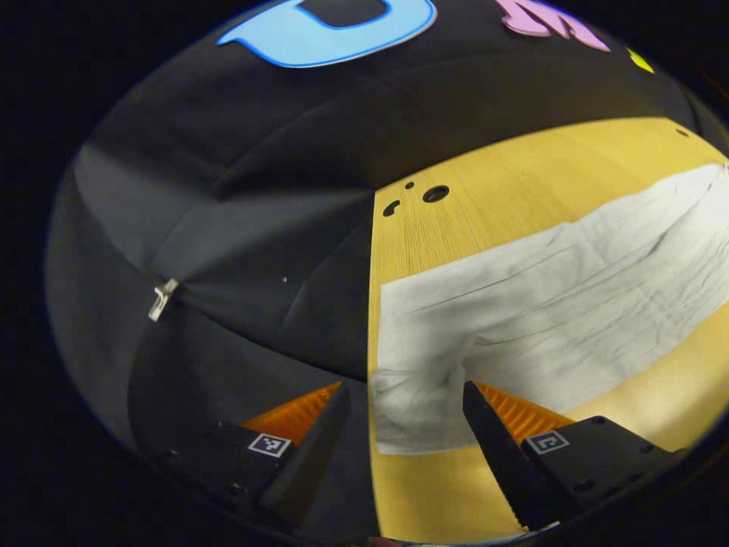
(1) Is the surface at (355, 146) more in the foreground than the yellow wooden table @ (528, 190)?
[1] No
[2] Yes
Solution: [1] No
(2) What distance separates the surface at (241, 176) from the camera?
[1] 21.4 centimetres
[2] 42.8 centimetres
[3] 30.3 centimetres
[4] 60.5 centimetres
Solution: [2] 42.8 centimetres
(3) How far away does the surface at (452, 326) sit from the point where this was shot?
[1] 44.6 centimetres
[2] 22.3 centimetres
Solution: [2] 22.3 centimetres
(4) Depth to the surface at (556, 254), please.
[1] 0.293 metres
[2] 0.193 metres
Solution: [2] 0.193 metres
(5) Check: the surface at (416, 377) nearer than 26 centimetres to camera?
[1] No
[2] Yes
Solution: [2] Yes
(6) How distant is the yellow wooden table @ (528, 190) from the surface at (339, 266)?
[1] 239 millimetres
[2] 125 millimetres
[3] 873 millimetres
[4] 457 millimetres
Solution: [4] 457 millimetres
